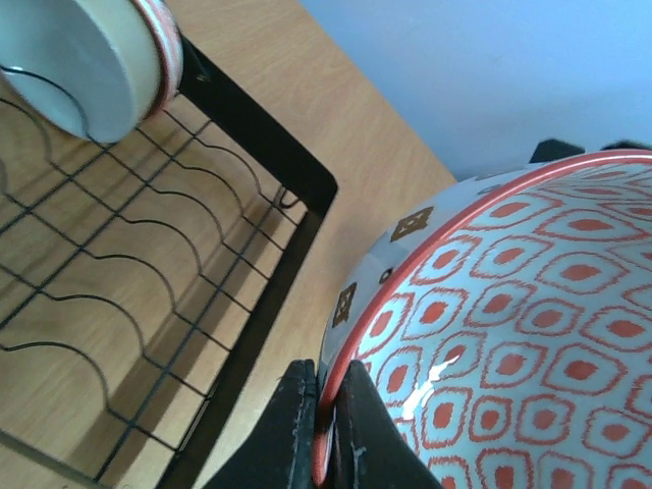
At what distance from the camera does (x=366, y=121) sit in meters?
0.59

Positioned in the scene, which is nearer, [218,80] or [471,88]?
[218,80]

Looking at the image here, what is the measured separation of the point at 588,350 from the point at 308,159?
0.28 m

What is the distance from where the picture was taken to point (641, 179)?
9.3 centimetres

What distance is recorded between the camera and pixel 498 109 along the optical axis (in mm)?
644

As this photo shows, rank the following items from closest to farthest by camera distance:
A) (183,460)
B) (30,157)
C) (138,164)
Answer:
(183,460)
(30,157)
(138,164)

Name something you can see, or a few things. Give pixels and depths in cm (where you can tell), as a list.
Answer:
- black wire dish rack (256, 305)
- red-patterned bowl (531, 336): 13.6 cm

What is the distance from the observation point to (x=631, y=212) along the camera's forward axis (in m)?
0.11

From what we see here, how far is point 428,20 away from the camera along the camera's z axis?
595 millimetres

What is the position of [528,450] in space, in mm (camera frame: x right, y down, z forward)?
(69, 71, 133)

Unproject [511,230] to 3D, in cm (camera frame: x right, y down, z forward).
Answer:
(5.8, -0.3, 12.3)

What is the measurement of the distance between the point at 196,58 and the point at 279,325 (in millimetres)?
237

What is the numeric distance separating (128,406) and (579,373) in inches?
9.99

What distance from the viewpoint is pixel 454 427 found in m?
0.13

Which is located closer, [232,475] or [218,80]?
[232,475]

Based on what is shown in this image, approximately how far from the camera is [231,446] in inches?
11.30

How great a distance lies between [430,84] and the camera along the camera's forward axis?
0.65 m

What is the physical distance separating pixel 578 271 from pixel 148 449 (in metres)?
0.26
